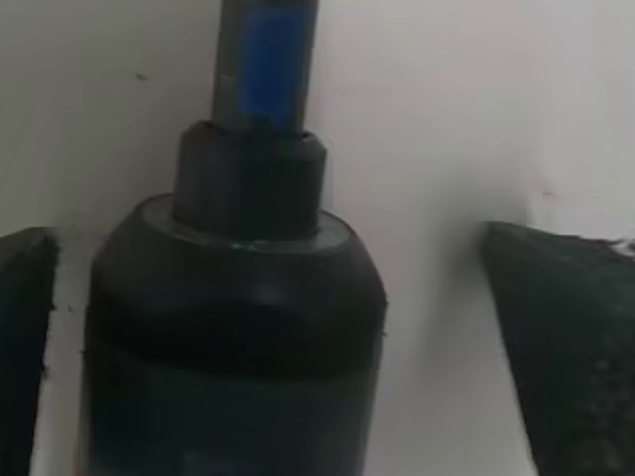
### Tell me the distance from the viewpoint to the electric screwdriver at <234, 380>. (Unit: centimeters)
Approx. 7.8 cm

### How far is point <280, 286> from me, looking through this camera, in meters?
Approx. 0.080 m

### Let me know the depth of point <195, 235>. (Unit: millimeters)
Approx. 82 mm

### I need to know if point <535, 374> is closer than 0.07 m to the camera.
No

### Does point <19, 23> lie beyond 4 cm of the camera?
Yes

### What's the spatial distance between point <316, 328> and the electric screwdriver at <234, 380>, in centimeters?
Approx. 1.0 cm

